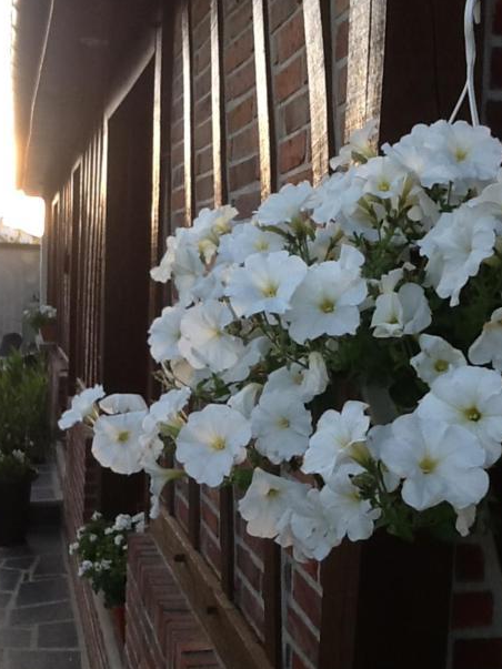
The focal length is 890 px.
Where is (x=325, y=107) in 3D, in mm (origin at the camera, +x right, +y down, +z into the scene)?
(142, -433, 1689)

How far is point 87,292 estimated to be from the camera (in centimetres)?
625

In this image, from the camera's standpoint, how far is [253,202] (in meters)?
2.21

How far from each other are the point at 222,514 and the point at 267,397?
4.71ft

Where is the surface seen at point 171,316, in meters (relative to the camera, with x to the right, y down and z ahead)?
(-0.10, -0.02, 1.17)

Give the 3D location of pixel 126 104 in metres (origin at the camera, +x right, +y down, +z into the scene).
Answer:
(-0.67, -1.24, 4.77)

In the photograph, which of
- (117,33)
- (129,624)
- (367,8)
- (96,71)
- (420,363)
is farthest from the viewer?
(96,71)

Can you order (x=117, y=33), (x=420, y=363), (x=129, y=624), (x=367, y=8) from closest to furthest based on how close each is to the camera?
(x=420, y=363), (x=367, y=8), (x=129, y=624), (x=117, y=33)

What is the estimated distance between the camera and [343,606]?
1390 mm

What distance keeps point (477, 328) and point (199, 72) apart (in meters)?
2.09

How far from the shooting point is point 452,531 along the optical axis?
94 centimetres

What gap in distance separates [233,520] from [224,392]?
49.5 inches

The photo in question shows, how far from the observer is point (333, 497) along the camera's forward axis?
852 millimetres

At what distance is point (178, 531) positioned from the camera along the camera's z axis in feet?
9.56

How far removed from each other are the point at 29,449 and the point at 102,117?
2.92 metres

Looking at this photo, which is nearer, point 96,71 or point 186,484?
point 186,484

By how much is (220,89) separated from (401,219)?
1594 mm

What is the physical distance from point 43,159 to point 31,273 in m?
6.89

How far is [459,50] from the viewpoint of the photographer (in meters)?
1.39

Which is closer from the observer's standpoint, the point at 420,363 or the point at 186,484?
the point at 420,363

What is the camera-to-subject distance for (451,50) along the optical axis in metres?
1.38

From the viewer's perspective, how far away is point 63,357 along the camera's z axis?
930 cm

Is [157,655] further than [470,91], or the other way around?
[157,655]
